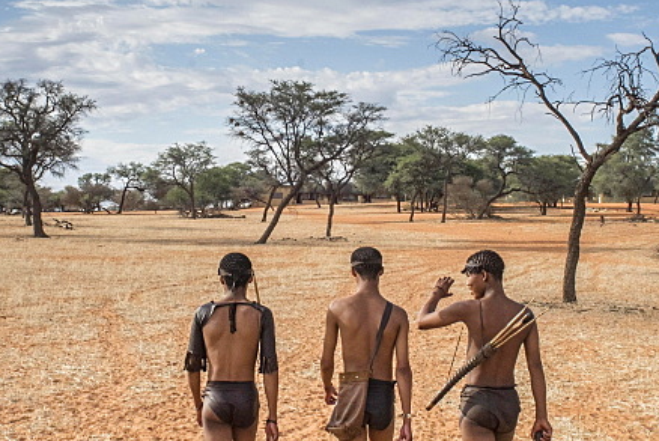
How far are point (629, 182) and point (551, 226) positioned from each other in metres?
13.4

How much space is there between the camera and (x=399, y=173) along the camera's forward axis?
7363 cm

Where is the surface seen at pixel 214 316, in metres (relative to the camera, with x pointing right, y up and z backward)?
(-0.68, -0.58, -5.06)

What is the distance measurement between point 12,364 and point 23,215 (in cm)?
6946

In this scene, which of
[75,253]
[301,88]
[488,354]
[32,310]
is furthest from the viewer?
[301,88]

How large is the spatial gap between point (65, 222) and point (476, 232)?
30.9 metres

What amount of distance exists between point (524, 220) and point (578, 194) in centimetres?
4546

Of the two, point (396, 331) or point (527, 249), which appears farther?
point (527, 249)

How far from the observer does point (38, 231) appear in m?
44.9

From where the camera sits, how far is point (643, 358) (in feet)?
38.0

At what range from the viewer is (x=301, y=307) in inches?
693

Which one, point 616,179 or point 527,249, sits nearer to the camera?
point 527,249

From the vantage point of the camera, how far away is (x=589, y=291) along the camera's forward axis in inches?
797

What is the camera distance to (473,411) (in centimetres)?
464

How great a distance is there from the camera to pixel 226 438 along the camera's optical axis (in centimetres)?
503

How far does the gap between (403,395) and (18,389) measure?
23.8ft

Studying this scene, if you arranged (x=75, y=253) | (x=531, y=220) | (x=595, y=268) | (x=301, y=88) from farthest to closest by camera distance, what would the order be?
(x=531, y=220) > (x=301, y=88) > (x=75, y=253) > (x=595, y=268)

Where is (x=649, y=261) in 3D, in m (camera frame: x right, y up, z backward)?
(11.80, -1.51, -29.29)

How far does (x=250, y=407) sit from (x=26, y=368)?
7.63 meters

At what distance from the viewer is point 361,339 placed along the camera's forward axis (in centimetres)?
476

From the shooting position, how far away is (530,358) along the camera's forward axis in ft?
15.1

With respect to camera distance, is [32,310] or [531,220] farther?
[531,220]

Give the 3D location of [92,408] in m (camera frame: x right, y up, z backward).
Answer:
(-2.61, -2.10, -9.54)
